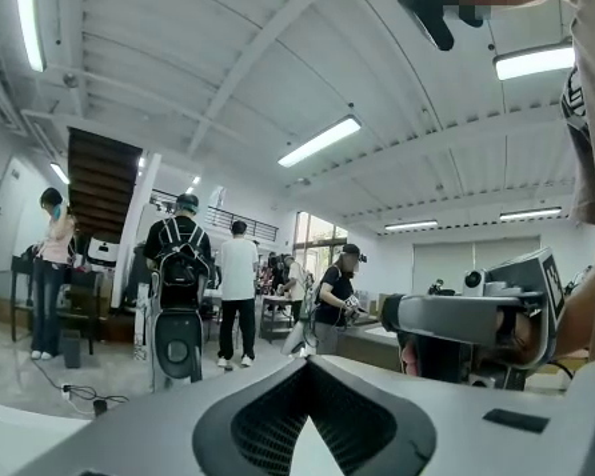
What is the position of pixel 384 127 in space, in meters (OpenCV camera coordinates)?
(0.980, -1.292, 2.058)

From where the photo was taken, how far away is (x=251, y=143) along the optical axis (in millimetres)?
2550

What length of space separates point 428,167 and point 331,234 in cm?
325.1

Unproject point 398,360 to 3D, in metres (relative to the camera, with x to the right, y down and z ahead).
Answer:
(0.589, 0.721, 0.975)

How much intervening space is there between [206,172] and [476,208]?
5.134 metres

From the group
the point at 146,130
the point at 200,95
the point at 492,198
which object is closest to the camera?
the point at 200,95

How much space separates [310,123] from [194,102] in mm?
1371

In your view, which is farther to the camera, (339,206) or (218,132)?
(339,206)

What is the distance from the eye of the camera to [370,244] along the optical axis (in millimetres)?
5834

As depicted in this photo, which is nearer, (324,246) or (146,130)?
(146,130)

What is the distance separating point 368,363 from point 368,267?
5.008m

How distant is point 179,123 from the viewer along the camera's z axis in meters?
2.338

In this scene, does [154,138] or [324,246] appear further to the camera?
[324,246]

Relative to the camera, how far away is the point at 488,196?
2669 millimetres

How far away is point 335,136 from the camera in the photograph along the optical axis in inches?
75.72

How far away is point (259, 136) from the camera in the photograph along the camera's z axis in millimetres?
2561

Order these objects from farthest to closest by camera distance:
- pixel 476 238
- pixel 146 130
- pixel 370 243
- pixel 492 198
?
pixel 370 243, pixel 476 238, pixel 492 198, pixel 146 130

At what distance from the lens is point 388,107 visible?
177.3cm

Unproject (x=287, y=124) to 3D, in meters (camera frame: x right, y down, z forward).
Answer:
(-0.133, -1.376, 2.296)

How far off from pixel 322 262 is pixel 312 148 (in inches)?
151.09

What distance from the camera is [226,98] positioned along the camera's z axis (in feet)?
5.752

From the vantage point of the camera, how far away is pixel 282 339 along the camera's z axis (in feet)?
10.834

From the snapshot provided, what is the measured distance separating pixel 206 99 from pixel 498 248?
21.033ft
